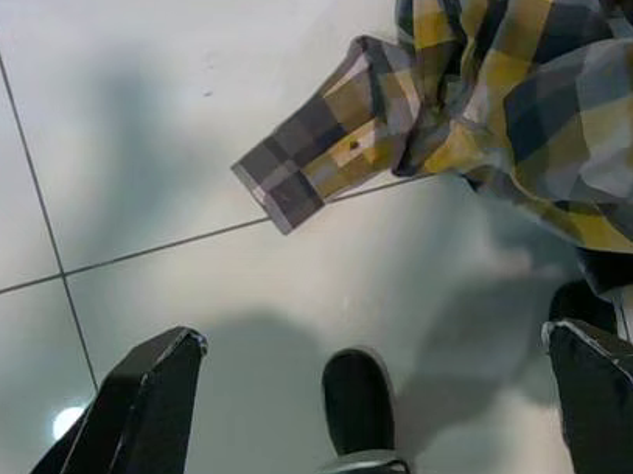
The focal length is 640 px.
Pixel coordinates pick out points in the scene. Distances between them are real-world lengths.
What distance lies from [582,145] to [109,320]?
50.4cm

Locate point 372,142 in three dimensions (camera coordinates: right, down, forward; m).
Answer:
(0.056, -0.096, 0.644)

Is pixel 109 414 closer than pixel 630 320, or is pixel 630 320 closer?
pixel 109 414

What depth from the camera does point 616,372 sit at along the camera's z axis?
0.098 m

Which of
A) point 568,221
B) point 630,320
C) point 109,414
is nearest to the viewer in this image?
point 109,414

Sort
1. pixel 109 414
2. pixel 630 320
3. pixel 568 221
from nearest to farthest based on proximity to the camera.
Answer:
pixel 109 414, pixel 568 221, pixel 630 320

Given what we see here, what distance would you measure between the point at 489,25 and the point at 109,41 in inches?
15.04

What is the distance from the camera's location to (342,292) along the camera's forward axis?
2.179 ft

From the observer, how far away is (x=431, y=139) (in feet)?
1.966

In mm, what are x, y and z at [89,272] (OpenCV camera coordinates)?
(-241, 38, 676)

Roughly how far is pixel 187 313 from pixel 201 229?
9.0cm

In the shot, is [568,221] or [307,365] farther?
[307,365]

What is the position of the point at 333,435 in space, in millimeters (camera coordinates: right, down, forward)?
(17, 209, 656)

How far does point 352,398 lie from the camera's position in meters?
0.641

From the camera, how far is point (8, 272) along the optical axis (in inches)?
26.48

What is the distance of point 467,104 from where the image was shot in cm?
55.1

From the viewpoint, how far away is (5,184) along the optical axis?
26.33 inches

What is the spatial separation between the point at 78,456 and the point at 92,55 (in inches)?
26.02

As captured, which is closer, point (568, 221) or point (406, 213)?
point (568, 221)

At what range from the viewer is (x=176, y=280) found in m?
0.672

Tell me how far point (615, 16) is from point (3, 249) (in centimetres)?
65.8

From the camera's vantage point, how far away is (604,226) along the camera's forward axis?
1.396 ft

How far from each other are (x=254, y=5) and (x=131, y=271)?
0.304 meters
